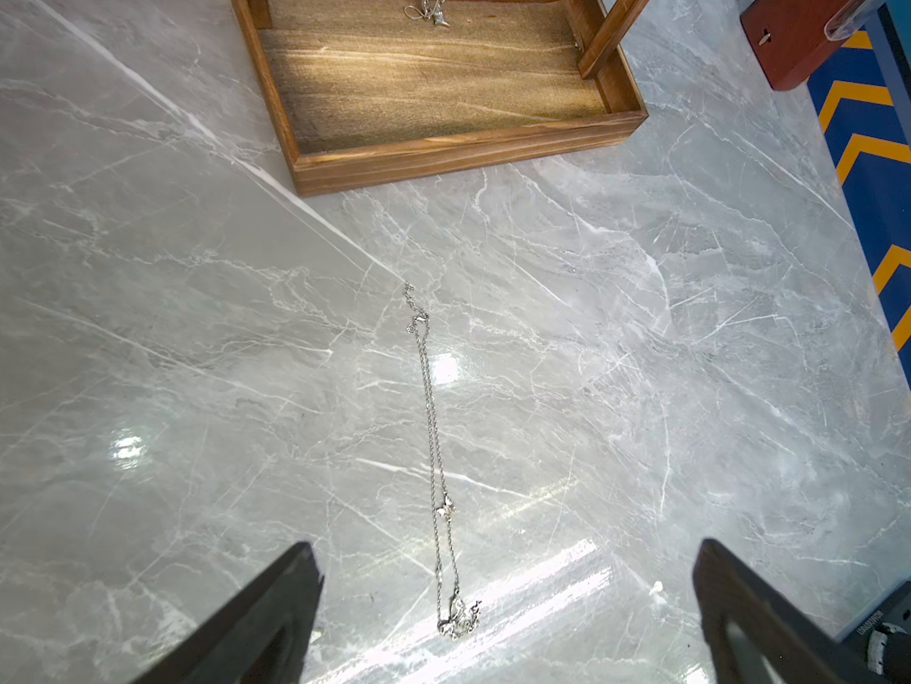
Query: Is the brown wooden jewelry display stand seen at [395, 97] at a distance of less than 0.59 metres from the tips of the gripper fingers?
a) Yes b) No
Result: a
